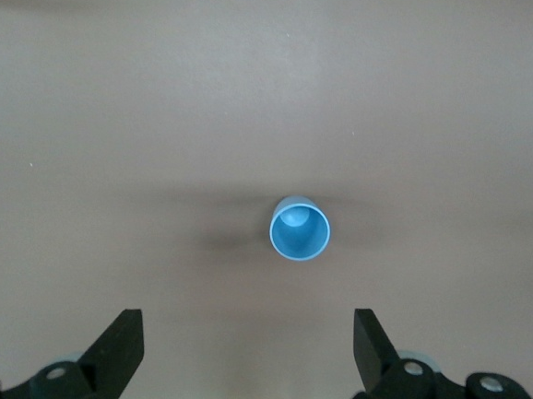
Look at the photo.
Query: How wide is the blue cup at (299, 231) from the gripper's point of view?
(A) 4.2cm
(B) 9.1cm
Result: B
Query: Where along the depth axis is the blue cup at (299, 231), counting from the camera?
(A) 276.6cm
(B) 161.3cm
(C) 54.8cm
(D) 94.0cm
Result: C
